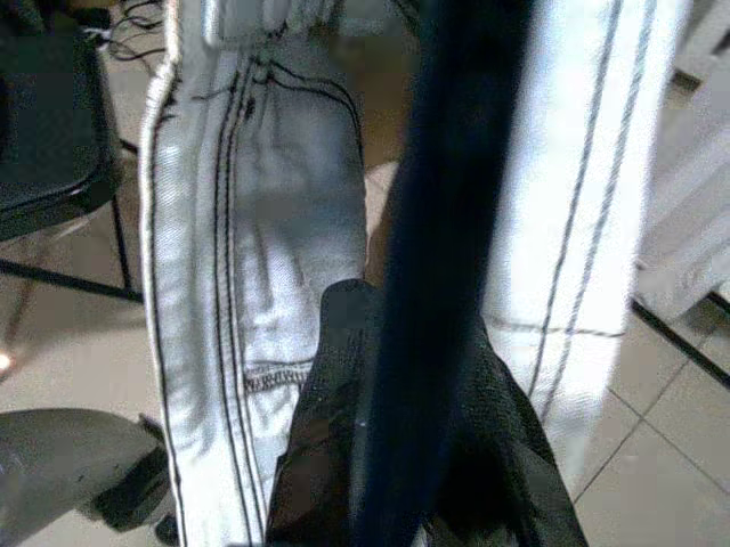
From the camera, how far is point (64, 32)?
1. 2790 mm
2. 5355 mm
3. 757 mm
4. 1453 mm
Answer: 3
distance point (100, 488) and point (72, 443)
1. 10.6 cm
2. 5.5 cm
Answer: 2
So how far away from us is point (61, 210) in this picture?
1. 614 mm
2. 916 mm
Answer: 1
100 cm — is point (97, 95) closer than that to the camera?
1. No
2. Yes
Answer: 2
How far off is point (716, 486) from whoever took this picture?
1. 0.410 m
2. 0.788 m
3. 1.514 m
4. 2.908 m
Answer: 2
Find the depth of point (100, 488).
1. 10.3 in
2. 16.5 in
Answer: 2
